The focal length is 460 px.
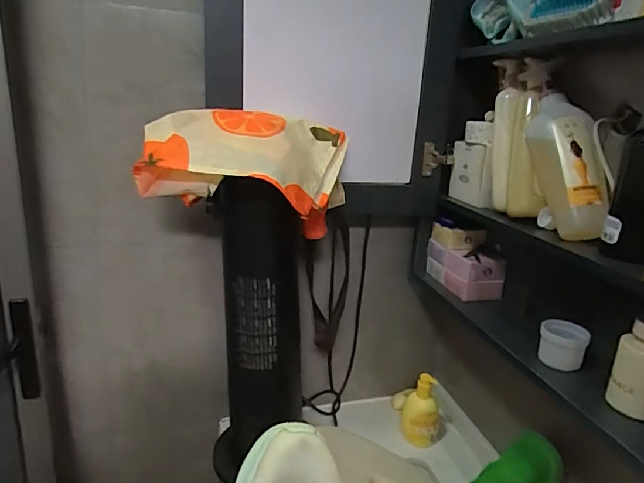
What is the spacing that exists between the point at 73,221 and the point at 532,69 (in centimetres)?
82.3

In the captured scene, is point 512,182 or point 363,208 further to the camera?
point 363,208

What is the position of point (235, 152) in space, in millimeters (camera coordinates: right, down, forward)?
(-121, -124, 640)

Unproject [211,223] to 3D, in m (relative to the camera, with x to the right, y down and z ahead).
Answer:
(-0.216, -0.035, 0.896)

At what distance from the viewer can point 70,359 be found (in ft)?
3.002

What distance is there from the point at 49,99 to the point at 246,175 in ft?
1.371

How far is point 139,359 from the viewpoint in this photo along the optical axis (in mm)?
955

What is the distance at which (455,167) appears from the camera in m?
0.869

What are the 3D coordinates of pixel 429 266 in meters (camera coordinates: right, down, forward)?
(0.225, 0.052, 0.965)

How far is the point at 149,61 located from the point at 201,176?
350 millimetres

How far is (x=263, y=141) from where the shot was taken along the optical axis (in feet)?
2.184

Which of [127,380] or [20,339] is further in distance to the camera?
[127,380]

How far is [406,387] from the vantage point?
1.113m

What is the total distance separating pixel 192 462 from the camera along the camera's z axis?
1042mm

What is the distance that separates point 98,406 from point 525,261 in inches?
34.84

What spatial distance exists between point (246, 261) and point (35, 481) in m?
0.640

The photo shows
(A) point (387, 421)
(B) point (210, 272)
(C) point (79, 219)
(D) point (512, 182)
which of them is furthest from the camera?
(A) point (387, 421)

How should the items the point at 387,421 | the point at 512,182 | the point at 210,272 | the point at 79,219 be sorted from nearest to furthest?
the point at 512,182
the point at 79,219
the point at 210,272
the point at 387,421

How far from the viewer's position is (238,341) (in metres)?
0.806

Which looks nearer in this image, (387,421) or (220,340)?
(220,340)

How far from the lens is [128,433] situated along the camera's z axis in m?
0.975

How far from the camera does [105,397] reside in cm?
94.7

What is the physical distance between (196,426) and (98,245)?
45.3cm
